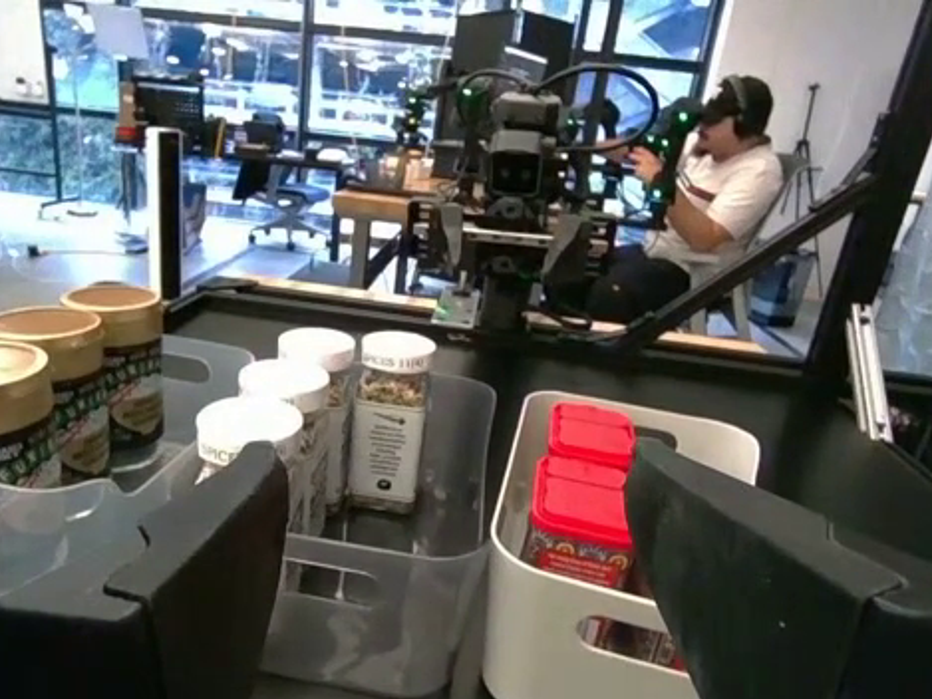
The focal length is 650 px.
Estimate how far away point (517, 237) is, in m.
0.504
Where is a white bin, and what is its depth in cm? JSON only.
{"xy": [551, 676], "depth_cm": 27.1}
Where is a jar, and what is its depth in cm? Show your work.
Position in the image: (392, 400)
Edges: (378, 509), (400, 332)
Size in pixels = √((400 − 378)² + (509 − 332)²) = 178 px
Actual size ≈ 11.1 cm
Distance from the camera = focal length × actual size ÷ size in pixels = 650 × 11.1 ÷ 178 = 40.5 cm
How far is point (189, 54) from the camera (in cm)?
340.2
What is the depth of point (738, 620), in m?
0.076
